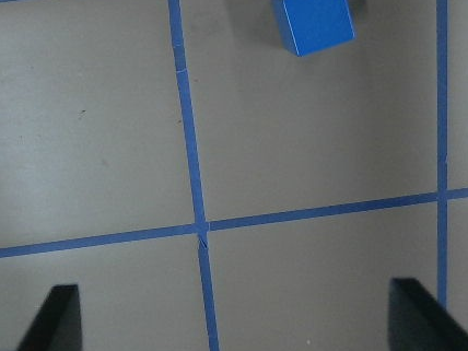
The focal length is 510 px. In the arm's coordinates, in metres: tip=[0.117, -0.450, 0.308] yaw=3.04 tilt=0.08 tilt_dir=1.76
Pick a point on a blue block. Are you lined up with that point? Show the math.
Blue block: at (314, 19)
Spot straight below the gripper: (199, 114)
Error right in the picture ≈ 0.092 m
Error up in the picture ≈ 0.085 m
Picture right, in the arm's axes = (cos(yaw), sin(yaw)) = (cos(3.04), sin(3.04)) = (-0.995, 0.101)
Picture up, in the arm's axes = (-sin(yaw), cos(yaw)) = (-0.101, -0.995)
Move = error right × picture right + error up × picture up = 0.092 × (-0.995, 0.101) + 0.085 × (-0.101, -0.995) = (-0.100, -0.075) m
Goal = tip + move = (0.117, -0.450) + (-0.100, -0.075) = (0.017, -0.525) m
Distance to move = √((-0.100)² + (-0.075)²) = 0.125 m
Lined up (within 0.02 m)? 0.125 ≥ 0.02, so no
